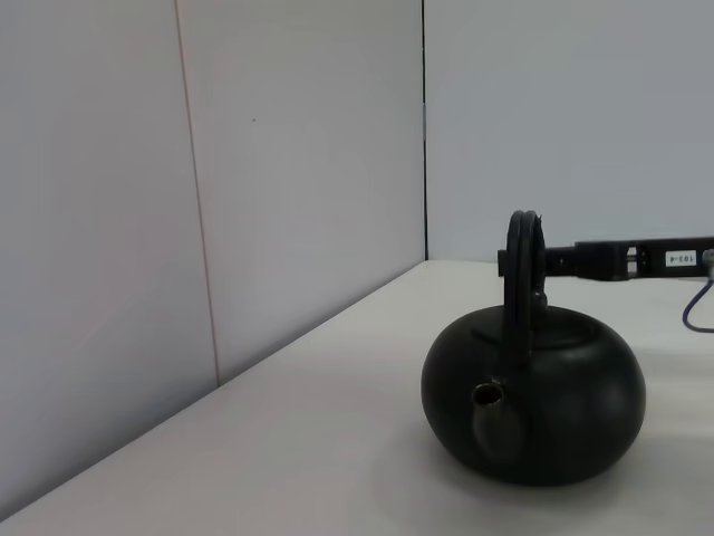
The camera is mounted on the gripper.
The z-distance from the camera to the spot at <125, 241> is 49 centimetres.
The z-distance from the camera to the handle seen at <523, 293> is 37 centimetres.
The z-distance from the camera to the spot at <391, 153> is 81 centimetres.
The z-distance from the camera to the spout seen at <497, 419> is 37 centimetres.
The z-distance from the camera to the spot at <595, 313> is 69 centimetres.
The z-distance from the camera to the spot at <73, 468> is 47 centimetres.
